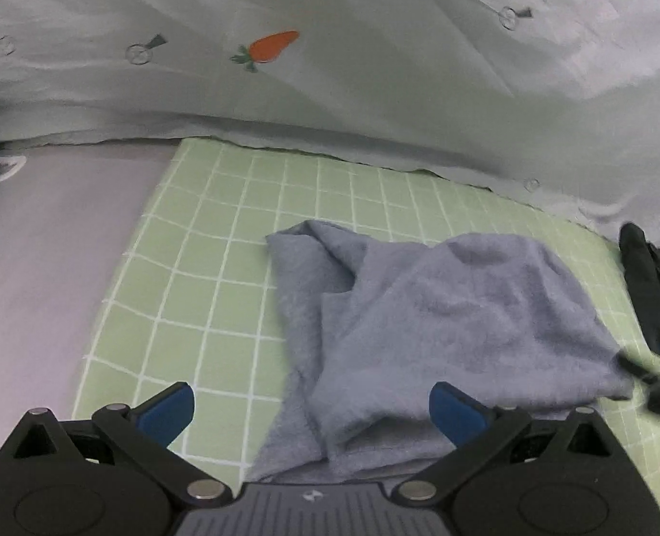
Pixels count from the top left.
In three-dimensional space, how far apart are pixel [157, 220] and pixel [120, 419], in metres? 0.255 m
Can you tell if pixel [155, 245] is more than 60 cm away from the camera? no
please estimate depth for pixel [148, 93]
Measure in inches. 13.4 in
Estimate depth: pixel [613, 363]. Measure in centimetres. 24.8 cm
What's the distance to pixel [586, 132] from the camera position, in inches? 16.1 in
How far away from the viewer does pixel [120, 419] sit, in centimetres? 7.7 cm
